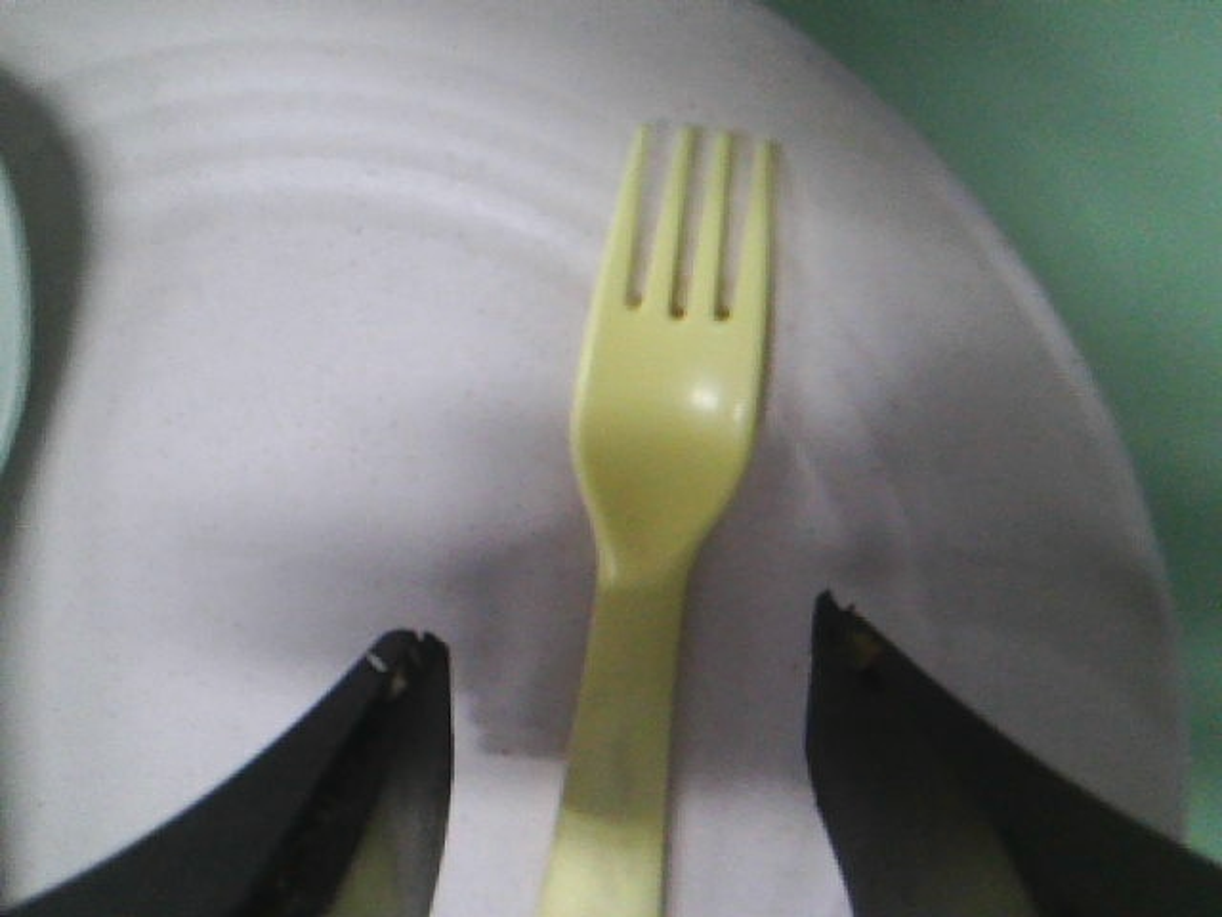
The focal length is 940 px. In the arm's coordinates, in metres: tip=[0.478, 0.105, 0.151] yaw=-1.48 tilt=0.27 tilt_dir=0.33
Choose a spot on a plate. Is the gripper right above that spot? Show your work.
Plate: at (340, 211)
Spot straight below the gripper: (636, 647)
Offset right in the image: about -0.039 m
Offset up in the image: about 0.063 m
Image right, in the arm's axes = (cos(yaw), sin(yaw)) = (cos(-1.48), sin(-1.48)) = (0.091, -0.996)
Image up, in the arm's axes = (-sin(yaw), cos(yaw)) = (0.996, 0.091)
Move = offset right * image right + offset up * image up = -0.039 * (0.091, -0.996) + 0.063 * (0.996, 0.091) = (0.059, 0.045) m
Target = tip + move = (0.478, 0.105) + (0.059, 0.045) = (0.537, 0.150) m
Length of the move = sqrt(0.059^2 + 0.045^2) = 0.074 m
Lined up (within 0.02 m)? 0.074 >= 0.02, so no
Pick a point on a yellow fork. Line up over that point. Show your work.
Yellow fork: at (673, 358)
Spot straight below the gripper: (636, 647)
Offset right in the image: about 0.007 m
Offset up in the image: about 0.042 m
Image right, in the arm's axes = (cos(yaw), sin(yaw)) = (cos(-1.48), sin(-1.48)) = (0.091, -0.996)
Image up, in the arm's axes = (-sin(yaw), cos(yaw)) = (0.996, 0.091)
Move = offset right * image right + offset up * image up = 0.007 * (0.091, -0.996) + 0.042 * (0.996, 0.091) = (0.042, -0.003) m
Target = tip + move = (0.478, 0.105) + (0.042, -0.003) = (0.520, 0.102) m
Length of the move = sqrt(0.042^2 + (-0.003)^2) = 0.042 m
Lined up already (within 0.02 m)? 0.042 >= 0.02, so no
